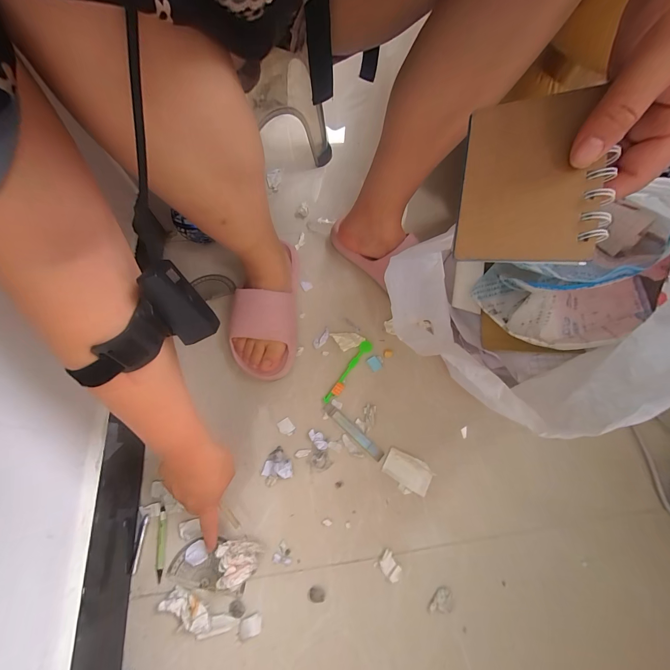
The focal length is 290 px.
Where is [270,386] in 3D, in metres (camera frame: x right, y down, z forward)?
(-0.104, 0.082, 0.476)

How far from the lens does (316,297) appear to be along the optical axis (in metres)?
0.534

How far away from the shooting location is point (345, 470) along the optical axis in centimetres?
42.9

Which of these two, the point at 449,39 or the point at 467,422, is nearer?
the point at 449,39

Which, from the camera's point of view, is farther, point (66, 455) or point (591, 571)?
point (591, 571)

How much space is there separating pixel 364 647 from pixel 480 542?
19.3cm

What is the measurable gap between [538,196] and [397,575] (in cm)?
44.6

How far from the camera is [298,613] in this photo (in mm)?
366

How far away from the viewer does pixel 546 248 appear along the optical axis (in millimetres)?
187

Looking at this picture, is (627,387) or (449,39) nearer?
(627,387)

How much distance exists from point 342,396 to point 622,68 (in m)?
0.416

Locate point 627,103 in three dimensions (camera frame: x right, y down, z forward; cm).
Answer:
(15.4, -12.2, 15.5)

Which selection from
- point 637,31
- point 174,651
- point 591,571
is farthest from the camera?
point 591,571

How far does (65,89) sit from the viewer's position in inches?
6.62

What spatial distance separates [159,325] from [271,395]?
0.245 meters

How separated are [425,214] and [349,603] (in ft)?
2.289

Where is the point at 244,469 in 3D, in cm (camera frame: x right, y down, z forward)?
(-13.1, 19.6, 42.9)

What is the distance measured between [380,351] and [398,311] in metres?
0.081

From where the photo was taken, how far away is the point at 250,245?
14.69 inches

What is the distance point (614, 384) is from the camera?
0.280m

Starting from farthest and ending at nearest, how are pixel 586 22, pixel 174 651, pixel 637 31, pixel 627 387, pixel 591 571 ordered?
pixel 591 571
pixel 174 651
pixel 586 22
pixel 627 387
pixel 637 31

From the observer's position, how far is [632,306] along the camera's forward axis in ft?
1.263

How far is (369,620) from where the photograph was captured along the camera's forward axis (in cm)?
36.7
